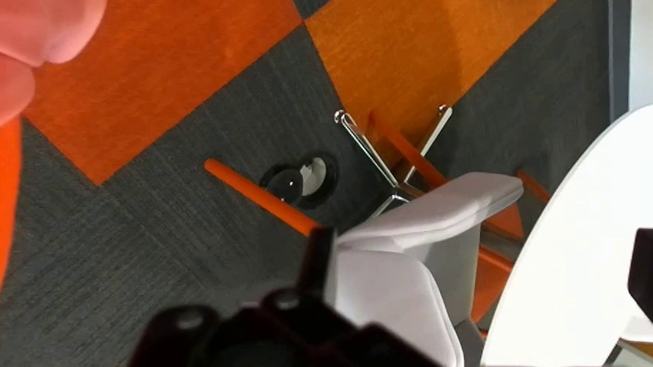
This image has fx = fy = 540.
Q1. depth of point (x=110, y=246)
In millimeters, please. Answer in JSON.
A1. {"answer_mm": 1253}

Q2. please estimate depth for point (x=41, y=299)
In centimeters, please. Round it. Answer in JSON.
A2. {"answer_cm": 121}

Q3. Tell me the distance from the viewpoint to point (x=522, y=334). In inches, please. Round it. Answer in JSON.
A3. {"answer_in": 40}

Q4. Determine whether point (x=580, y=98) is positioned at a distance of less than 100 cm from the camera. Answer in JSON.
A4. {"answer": false}

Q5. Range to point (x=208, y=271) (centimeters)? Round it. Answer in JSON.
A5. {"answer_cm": 144}

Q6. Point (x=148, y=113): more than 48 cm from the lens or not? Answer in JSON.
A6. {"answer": true}

